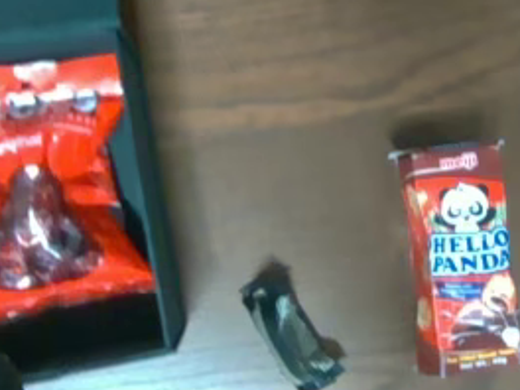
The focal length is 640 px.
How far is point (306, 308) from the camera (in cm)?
43.0
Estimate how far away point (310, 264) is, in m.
0.43
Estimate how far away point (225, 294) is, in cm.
42.3
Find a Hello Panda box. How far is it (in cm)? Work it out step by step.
Location: (469, 335)
Opposite edges: (445, 147), (474, 370)
Size in pixels = √((474 − 445)² + (370 − 147)²) = 225 px
True size ≈ 14.0 cm
Depth = focal length × true size ÷ size in pixels = 640 × 14.0 ÷ 225 = 39.8 cm
